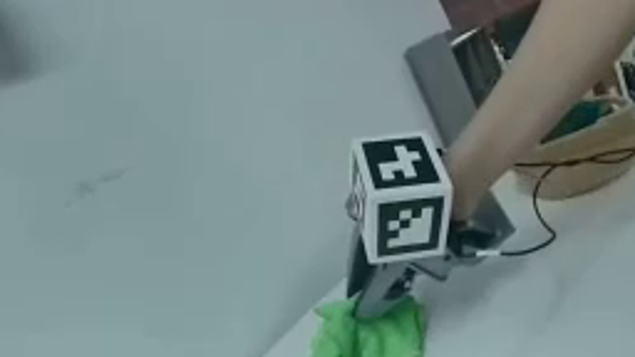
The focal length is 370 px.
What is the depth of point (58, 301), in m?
0.340
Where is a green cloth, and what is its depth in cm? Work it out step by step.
Location: (348, 343)
Edge pixels: (313, 346), (423, 318)
Span in pixels = √((423 - 313)² + (346 - 318)²) = 114 px
True span ≈ 12.8 cm
Distance = focal length × true span / span in pixels = 370 × 12.8 / 114 = 41.5 cm
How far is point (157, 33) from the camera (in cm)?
48.6
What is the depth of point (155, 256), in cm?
43.2
